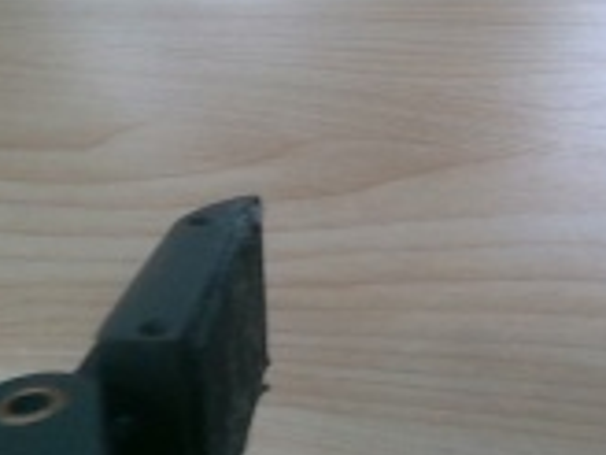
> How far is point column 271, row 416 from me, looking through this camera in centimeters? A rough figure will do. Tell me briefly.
Maybe 16 cm.
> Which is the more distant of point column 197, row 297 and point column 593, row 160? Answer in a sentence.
That would be point column 593, row 160.
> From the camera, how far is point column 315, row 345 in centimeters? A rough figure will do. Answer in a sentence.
I'd estimate 17 cm.
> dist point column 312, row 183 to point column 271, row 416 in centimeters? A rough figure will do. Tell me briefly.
7 cm
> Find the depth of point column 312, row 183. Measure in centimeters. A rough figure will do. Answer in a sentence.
It's about 21 cm away.
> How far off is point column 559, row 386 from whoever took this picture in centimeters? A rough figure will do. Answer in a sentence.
I'd say 15 cm.
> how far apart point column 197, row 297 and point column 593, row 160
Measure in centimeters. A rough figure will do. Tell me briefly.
15 cm
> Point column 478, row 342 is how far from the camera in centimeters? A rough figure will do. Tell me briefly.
Looks like 17 cm.
